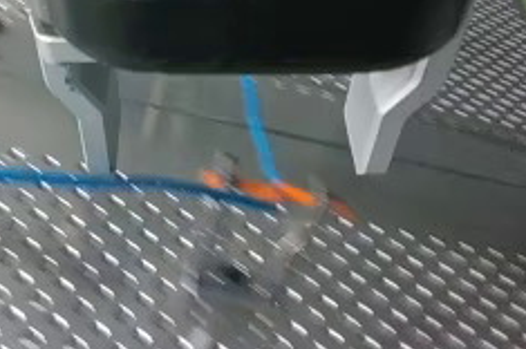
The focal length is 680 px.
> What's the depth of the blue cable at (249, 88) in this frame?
49.8 centimetres
